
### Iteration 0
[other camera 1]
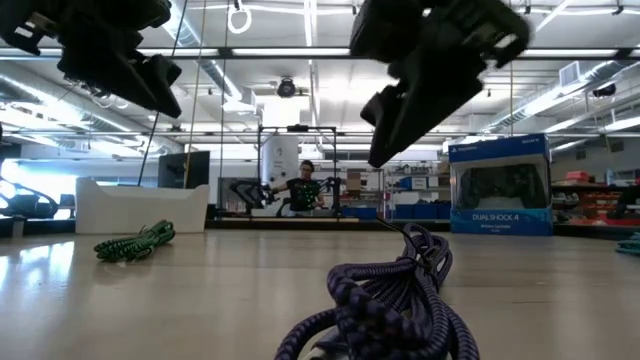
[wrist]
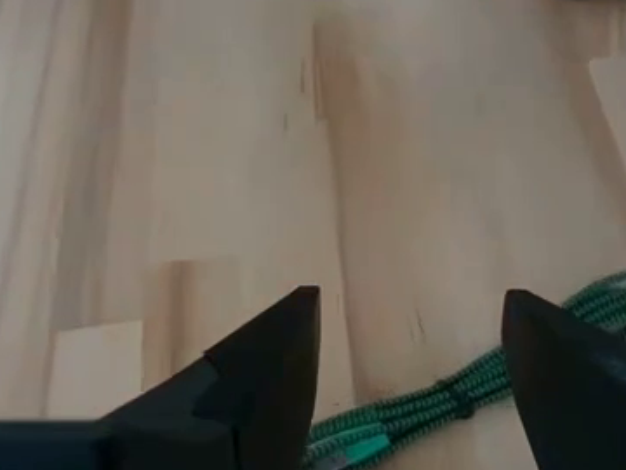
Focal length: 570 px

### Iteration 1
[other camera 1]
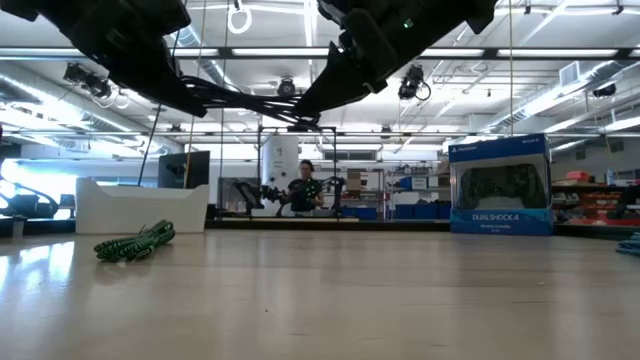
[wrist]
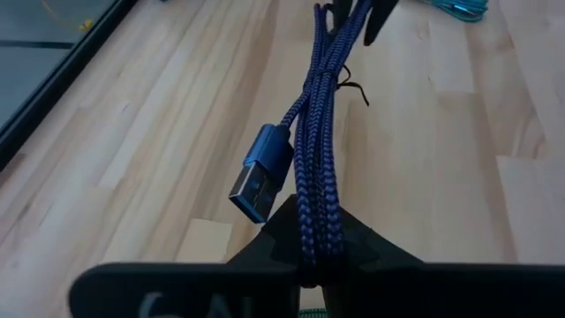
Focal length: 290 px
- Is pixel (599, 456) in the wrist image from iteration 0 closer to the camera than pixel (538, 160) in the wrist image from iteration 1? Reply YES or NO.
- YES
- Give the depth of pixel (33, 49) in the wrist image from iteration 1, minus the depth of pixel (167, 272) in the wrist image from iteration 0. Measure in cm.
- 181.2 centimetres
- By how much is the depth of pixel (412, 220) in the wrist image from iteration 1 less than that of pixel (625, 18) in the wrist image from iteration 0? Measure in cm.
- 4.2 centimetres
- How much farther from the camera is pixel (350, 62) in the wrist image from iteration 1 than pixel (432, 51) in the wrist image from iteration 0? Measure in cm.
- 5.7 centimetres
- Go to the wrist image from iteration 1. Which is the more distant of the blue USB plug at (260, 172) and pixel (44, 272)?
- pixel (44, 272)
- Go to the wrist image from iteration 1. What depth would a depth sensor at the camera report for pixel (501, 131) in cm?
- 28.1 centimetres
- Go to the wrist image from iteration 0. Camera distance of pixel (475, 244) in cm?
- 25.1 centimetres
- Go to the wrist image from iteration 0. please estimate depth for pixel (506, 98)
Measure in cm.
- 27.9 centimetres
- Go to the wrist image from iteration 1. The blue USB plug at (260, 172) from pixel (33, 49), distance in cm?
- 283.4 centimetres
